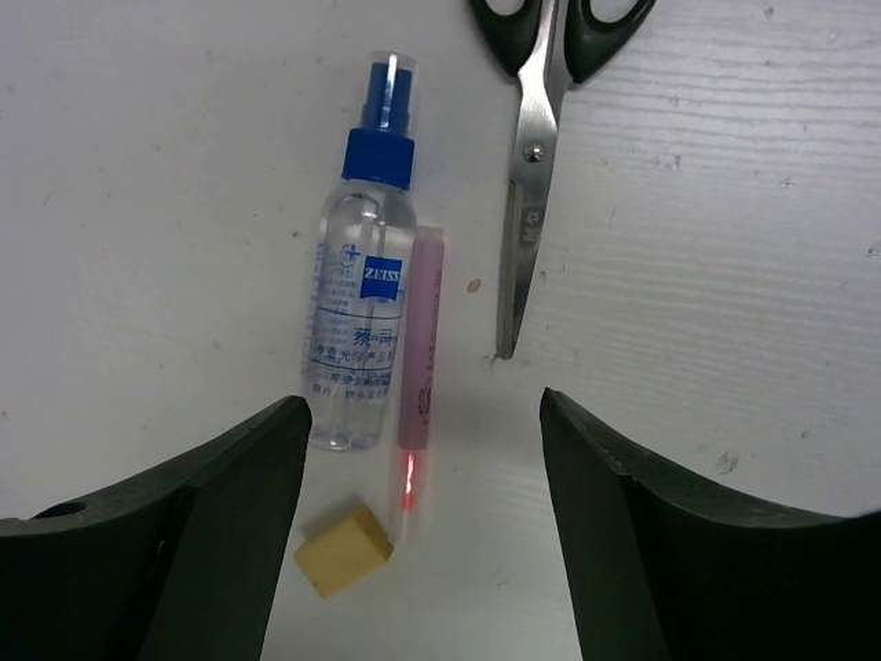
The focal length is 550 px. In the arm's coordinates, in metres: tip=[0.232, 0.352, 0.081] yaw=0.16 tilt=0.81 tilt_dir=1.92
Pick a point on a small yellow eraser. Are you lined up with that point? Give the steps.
Small yellow eraser: pixel (335, 558)
Where the gripper would land, going straight down: (457, 374)
Gap right in the picture ≈ -0.048 m
Gap up in the picture ≈ -0.073 m
Picture right, in the arm's axes = (cos(yaw), sin(yaw)) = (cos(0.16), sin(0.16)) = (0.987, 0.159)
Picture up, in the arm's axes = (-sin(yaw), cos(yaw)) = (-0.159, 0.987)
Move = gap right × picture right + gap up × picture up = -0.048 × (0.987, 0.159) + (-0.073) × (-0.159, 0.987) = (-0.036, -0.080) m
Target = tip + move = (0.232, 0.352) + (-0.036, -0.080) = (0.196, 0.272) m
Distance to move = √((-0.036)² + (-0.080)²) = 0.088 m
Lined up (within 0.02 m)? 0.088 ≥ 0.02, so no
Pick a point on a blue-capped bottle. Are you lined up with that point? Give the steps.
Blue-capped bottle: pixel (368, 219)
Where the gripper would land, going straight down: (457, 374)
Gap right in the picture ≈ -0.023 m
Gap up in the picture ≈ 0.054 m
Picture right, in the arm's axes = (cos(yaw), sin(yaw)) = (cos(0.16), sin(0.16)) = (0.987, 0.159)
Picture up, in the arm's axes = (-sin(yaw), cos(yaw)) = (-0.159, 0.987)
Move = gap right × picture right + gap up × picture up = -0.023 × (0.987, 0.159) + 0.054 × (-0.159, 0.987) = (-0.031, 0.050) m
Target = tip + move = (0.232, 0.352) + (-0.031, 0.050) = (0.201, 0.402) m
Distance to move = √((-0.031)² + 0.050²) = 0.059 m
Lined up (within 0.02 m)? 0.059 ≥ 0.02, so no
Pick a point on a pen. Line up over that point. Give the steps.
Pen: pixel (427, 267)
Where the gripper would land, going straight down: (457, 374)
Gap right in the picture ≈ -0.009 m
Gap up in the picture ≈ 0.039 m
Picture right, in the arm's axes = (cos(yaw), sin(yaw)) = (cos(0.16), sin(0.16)) = (0.987, 0.159)
Picture up, in the arm's axes = (-sin(yaw), cos(yaw)) = (-0.159, 0.987)
Move = gap right × picture right + gap up × picture up = -0.009 × (0.987, 0.159) + 0.039 × (-0.159, 0.987) = (-0.015, 0.037) m
Target = tip + move = (0.232, 0.352) + (-0.015, 0.037) = (0.217, 0.389) m
Distance to move = √((-0.015)² + 0.037²) = 0.040 m
Lined up already (within 0.02 m)? 0.040 ≥ 0.02, so no
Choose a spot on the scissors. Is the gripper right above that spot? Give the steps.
Scissors: pixel (552, 44)
Where the gripper would land, going straight down: (457, 374)
Gap right in the picture ≈ 0.035 m
Gap up in the picture ≈ 0.111 m
Picture right, in the arm's axes = (cos(yaw), sin(yaw)) = (cos(0.16), sin(0.16)) = (0.987, 0.159)
Picture up, in the arm's axes = (-sin(yaw), cos(yaw)) = (-0.159, 0.987)
Move = gap right × picture right + gap up × picture up = 0.035 × (0.987, 0.159) + 0.111 × (-0.159, 0.987) = (0.017, 0.115) m
Target = tip + move = (0.232, 0.352) + (0.017, 0.115) = (0.249, 0.467) m
Distance to move = √(0.017² + 0.115²) = 0.116 m
Lined up (within 0.02 m)? 0.116 ≥ 0.02, so no
